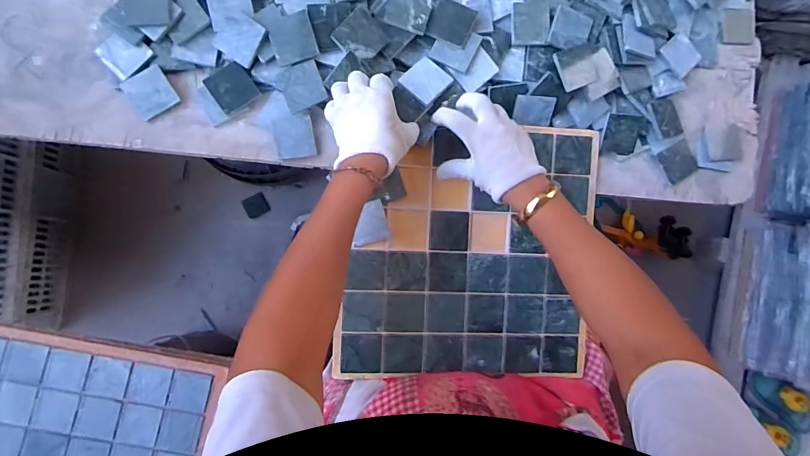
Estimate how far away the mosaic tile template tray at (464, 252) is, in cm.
50.1
